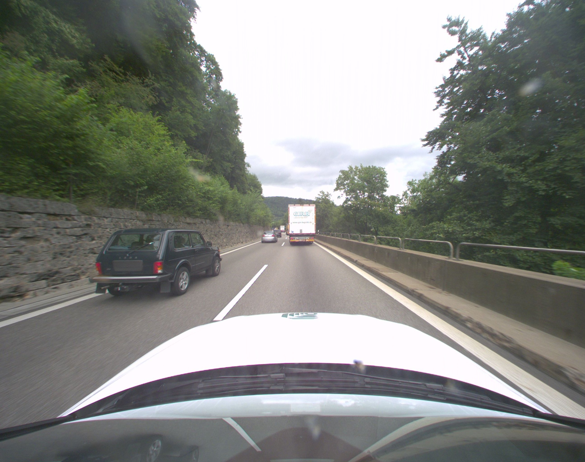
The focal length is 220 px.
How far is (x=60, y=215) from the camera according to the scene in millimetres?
5941

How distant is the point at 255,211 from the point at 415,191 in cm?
2806

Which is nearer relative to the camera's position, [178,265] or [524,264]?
[178,265]

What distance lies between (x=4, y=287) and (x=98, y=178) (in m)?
4.56

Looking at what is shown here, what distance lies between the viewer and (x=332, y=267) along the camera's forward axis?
8804 millimetres

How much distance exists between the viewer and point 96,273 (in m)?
3.73

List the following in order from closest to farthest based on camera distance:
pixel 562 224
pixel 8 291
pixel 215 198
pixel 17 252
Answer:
pixel 8 291 < pixel 17 252 < pixel 562 224 < pixel 215 198

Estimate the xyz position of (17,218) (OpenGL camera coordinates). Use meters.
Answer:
(-6.37, 0.26, -4.99)

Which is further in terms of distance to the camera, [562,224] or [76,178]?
[562,224]

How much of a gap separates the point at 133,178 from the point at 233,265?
209 inches

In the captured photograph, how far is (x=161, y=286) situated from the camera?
4.42 meters

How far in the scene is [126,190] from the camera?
870cm

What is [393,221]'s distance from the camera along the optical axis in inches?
1151

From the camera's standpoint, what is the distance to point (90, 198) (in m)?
7.31

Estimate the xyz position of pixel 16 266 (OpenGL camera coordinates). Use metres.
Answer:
(-6.11, -0.79, -4.77)

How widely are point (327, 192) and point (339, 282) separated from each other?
4874cm

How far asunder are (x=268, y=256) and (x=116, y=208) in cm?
727

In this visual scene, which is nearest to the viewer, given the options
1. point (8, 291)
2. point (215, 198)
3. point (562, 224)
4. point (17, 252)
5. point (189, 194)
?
point (8, 291)

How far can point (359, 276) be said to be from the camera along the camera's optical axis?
7075 mm

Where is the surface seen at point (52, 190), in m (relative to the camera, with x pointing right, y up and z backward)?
(-6.68, 1.05, -6.00)

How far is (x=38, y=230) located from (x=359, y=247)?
465 inches

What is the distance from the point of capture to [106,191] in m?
7.91

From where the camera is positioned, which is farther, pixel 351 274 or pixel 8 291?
pixel 351 274
